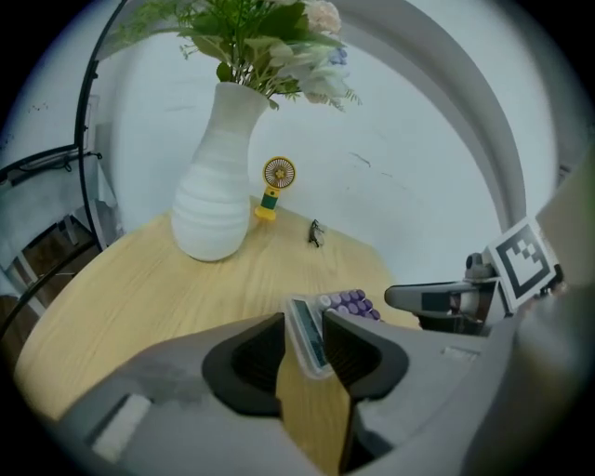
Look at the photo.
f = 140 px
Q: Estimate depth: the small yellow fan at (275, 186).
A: About 0.312 m.
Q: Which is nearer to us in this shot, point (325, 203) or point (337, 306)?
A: Point (337, 306).
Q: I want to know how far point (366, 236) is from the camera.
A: About 0.491 m.
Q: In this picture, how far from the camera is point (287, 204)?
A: About 0.436 m.
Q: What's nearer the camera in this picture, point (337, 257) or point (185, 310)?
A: Point (185, 310).
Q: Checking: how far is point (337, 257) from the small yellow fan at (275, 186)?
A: About 0.222 m.
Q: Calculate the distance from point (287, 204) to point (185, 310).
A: About 0.384 m.
